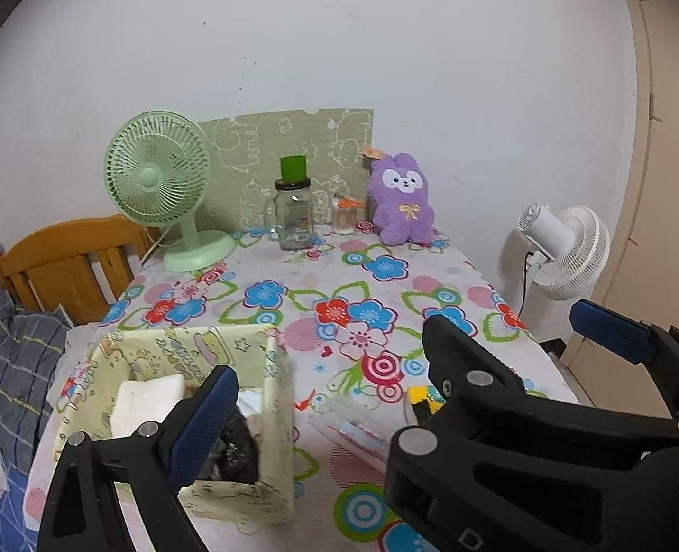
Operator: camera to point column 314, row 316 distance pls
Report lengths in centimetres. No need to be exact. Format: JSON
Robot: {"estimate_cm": 41}
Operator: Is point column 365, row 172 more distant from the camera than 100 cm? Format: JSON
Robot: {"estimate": false}
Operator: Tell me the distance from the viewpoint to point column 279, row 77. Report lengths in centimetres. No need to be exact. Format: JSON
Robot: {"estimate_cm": 53}
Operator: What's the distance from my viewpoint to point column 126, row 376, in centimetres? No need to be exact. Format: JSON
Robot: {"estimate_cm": 24}
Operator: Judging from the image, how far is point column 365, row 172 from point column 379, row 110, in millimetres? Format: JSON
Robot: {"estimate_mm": 157}
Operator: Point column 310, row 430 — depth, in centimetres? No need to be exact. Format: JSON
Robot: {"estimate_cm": 26}
